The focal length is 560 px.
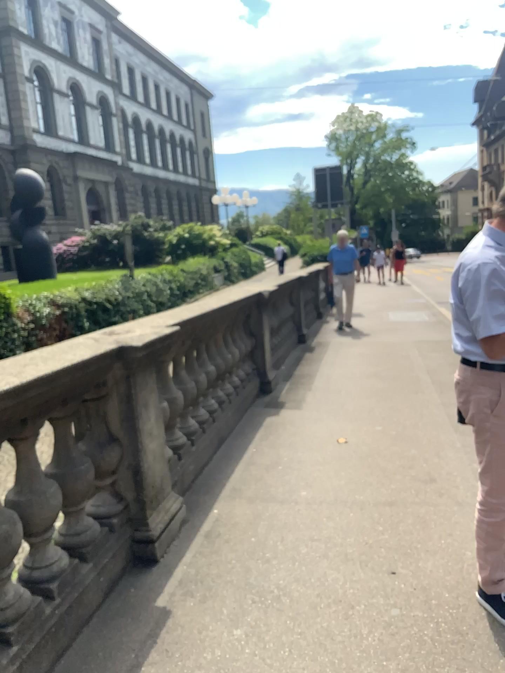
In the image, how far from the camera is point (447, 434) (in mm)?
4266

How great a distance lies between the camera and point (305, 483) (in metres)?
3.45

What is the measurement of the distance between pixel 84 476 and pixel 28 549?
341 mm

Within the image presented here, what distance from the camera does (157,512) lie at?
9.17 feet

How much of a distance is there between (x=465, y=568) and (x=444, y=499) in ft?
2.23

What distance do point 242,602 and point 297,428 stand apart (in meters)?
2.25

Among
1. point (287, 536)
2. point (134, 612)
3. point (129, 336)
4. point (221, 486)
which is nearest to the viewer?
point (134, 612)

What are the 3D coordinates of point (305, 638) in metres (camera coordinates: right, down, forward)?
(0.20, 1.14, 2.07)

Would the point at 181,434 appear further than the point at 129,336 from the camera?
Yes

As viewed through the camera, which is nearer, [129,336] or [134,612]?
[134,612]

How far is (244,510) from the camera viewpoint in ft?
10.2

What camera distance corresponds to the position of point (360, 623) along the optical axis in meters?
2.16

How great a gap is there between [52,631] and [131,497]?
2.53 feet

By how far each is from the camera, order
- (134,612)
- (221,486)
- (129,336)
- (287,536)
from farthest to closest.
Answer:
(221,486)
(287,536)
(129,336)
(134,612)

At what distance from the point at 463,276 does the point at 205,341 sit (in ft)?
7.81

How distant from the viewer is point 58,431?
7.26 feet

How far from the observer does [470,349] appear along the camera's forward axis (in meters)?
2.04

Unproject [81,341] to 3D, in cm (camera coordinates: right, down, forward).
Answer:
(-67, 5, 222)

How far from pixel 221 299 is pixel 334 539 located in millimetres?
1919

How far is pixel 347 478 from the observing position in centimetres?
352

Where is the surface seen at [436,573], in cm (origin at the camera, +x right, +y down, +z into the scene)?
(81, 107, 246)

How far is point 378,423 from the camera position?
4559mm
